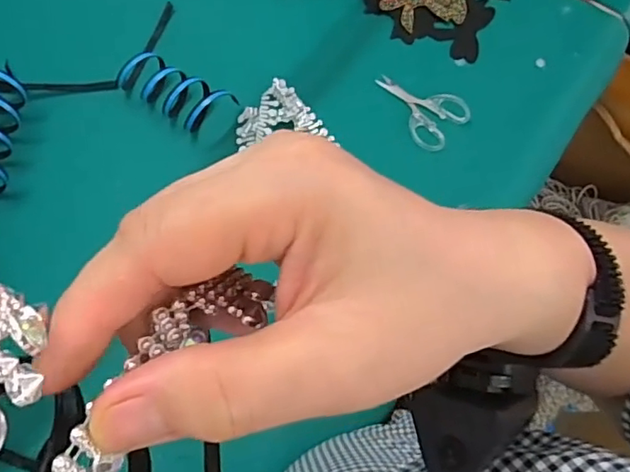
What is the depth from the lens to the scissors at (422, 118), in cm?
67.5
